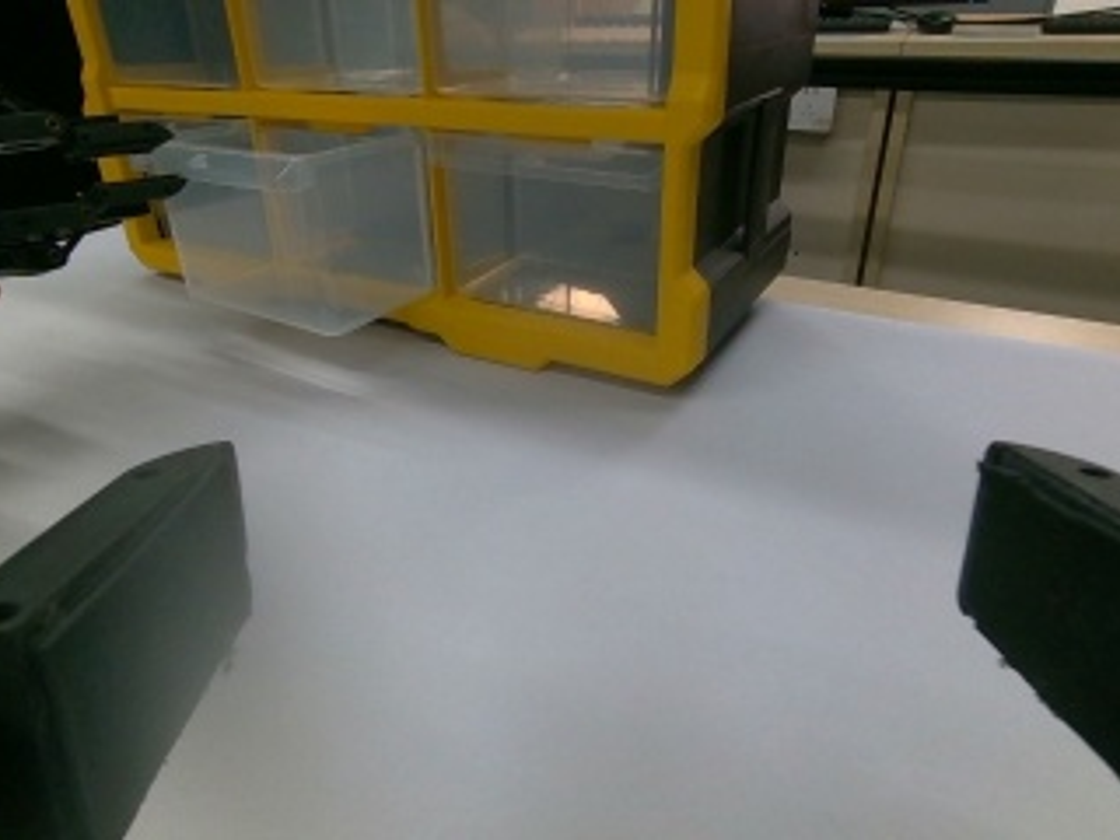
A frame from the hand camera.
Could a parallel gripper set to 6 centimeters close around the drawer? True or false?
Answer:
False
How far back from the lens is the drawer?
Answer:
30.8 centimeters
